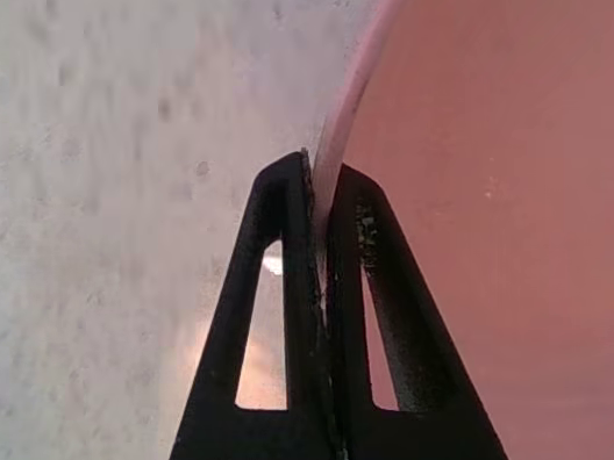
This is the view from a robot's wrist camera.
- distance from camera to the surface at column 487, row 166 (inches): 6.9
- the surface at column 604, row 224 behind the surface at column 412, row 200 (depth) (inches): 1.1
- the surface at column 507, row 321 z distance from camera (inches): 7.9
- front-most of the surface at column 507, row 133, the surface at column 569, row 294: surface at column 507, row 133
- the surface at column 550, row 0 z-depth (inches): 6.1
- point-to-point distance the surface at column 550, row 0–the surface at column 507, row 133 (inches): 1.2
